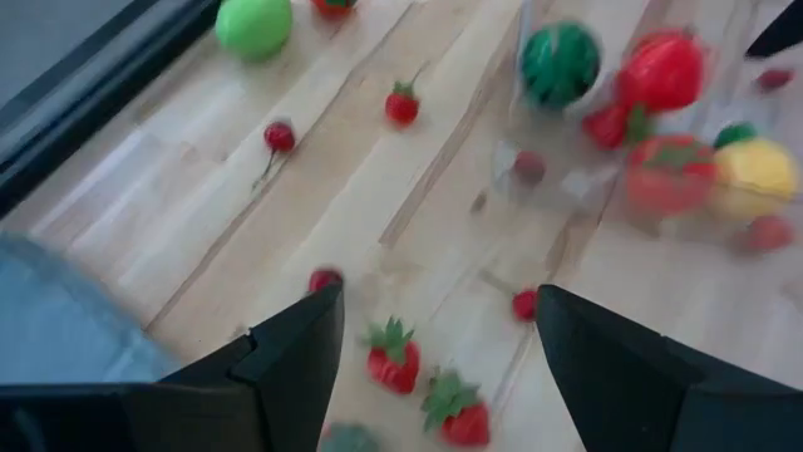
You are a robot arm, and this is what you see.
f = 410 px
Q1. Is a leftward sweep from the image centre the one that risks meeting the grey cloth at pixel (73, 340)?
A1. Yes.

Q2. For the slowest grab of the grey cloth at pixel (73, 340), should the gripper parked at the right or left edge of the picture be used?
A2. Right.

